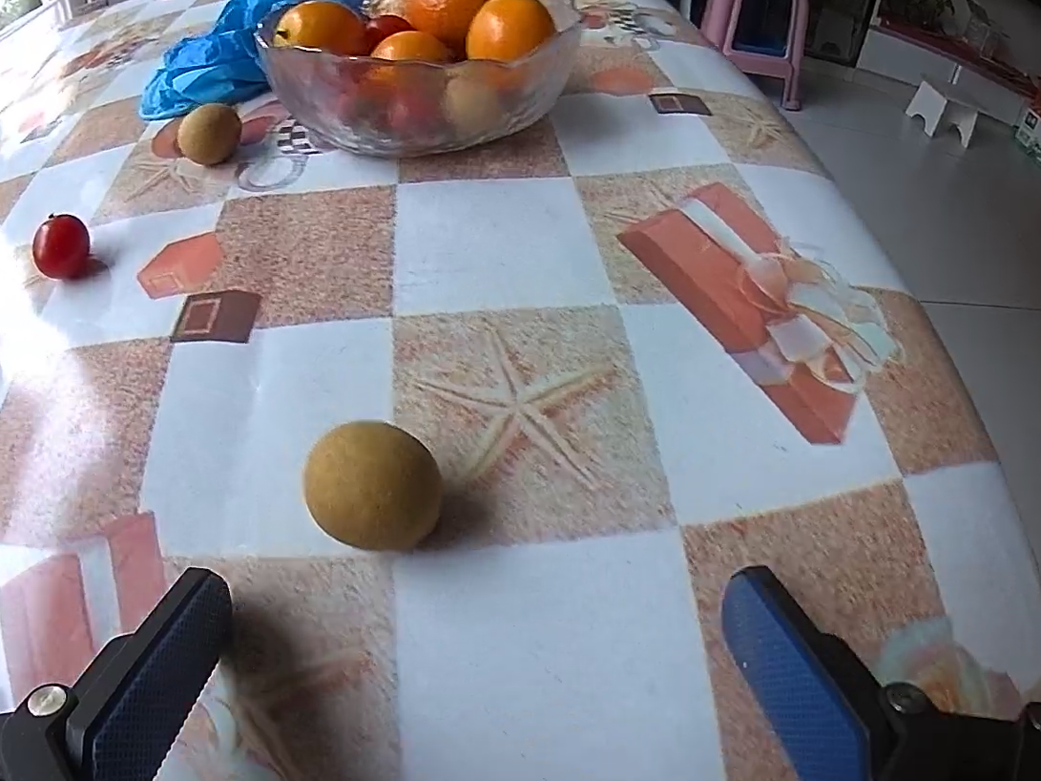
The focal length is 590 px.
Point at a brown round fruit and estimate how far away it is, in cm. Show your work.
Location: (373, 486)
Edges: (302, 485), (443, 485)
Span in the image = 443 − 302 = 141 px
Actual span ≈ 2.7 cm
Distance from the camera = focal length × actual span ÷ span in the image = 590 × 2.7 ÷ 141 = 11.3 cm
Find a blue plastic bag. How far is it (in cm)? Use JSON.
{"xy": [214, 52], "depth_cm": 22.6}
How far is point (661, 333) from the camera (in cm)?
15.3
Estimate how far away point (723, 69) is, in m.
0.254
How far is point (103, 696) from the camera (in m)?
0.064
